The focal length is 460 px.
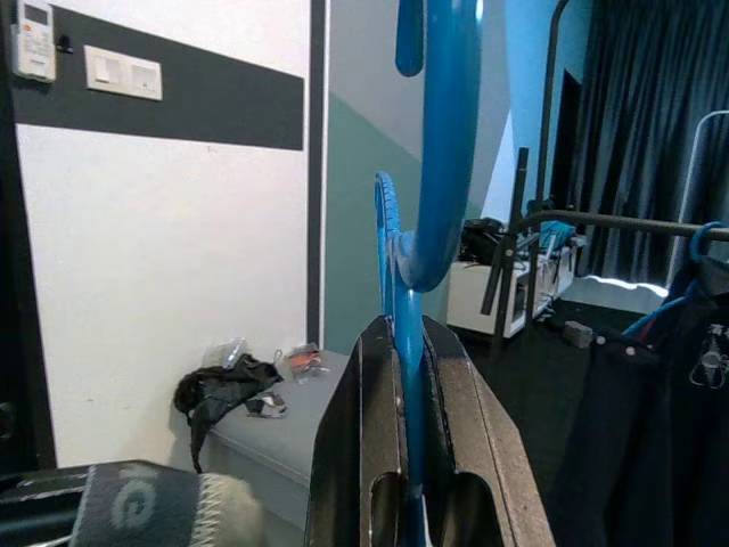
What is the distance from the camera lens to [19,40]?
830 mm

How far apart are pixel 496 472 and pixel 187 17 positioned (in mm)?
1263

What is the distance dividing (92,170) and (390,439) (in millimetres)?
1090

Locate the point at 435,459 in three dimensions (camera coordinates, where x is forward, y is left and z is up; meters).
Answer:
(0.071, -0.011, -0.030)

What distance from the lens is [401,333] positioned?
0.086 meters

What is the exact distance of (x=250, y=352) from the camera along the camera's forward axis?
1.391 metres

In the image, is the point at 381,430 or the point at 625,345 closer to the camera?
the point at 381,430

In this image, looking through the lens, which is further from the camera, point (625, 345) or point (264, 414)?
point (264, 414)

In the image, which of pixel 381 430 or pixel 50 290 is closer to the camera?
pixel 381 430

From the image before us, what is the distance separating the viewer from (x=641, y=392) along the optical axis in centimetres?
60.0

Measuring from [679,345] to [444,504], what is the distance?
66.5cm

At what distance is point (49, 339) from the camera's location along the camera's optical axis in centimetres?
95.0

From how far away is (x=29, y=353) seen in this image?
0.927 metres

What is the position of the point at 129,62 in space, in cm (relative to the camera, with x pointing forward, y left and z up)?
(99.3, 51.0, 43.4)

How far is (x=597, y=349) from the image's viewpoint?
59.5 cm

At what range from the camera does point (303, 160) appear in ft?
4.806

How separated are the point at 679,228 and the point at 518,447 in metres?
0.669
